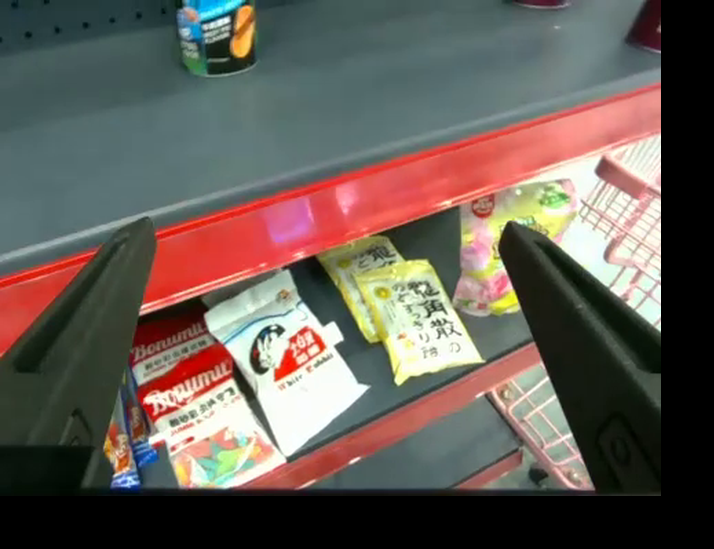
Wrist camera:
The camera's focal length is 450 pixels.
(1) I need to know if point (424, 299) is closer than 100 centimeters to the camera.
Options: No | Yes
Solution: Yes
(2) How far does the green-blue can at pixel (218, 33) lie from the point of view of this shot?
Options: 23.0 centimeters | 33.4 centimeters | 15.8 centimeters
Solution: 33.4 centimeters
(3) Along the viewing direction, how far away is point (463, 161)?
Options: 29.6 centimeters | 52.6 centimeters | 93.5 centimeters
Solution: 29.6 centimeters
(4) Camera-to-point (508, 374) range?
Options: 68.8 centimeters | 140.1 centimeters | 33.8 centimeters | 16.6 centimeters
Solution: 68.8 centimeters
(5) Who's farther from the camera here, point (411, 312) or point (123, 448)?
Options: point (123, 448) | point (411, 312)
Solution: point (411, 312)
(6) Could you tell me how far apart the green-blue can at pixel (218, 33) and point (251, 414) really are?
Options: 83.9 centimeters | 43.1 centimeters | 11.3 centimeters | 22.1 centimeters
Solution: 43.1 centimeters
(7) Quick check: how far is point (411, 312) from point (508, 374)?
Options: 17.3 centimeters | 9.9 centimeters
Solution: 17.3 centimeters
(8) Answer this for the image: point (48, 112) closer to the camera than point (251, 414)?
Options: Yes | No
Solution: Yes
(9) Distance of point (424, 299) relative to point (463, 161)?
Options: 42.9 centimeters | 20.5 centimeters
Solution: 42.9 centimeters
